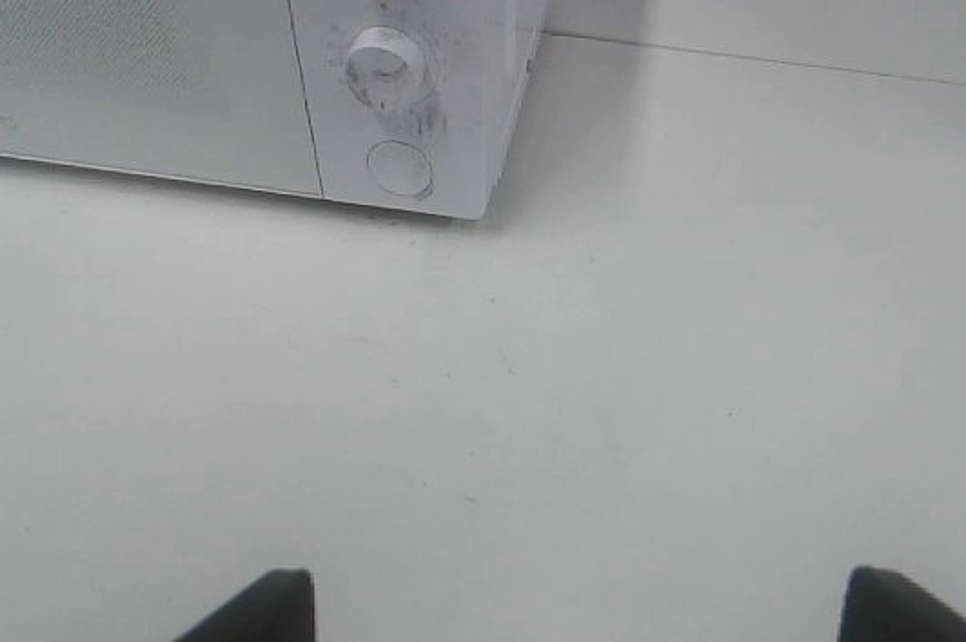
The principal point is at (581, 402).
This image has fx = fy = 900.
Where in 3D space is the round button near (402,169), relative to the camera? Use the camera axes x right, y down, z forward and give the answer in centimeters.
(-9.8, -12.5, 49.6)
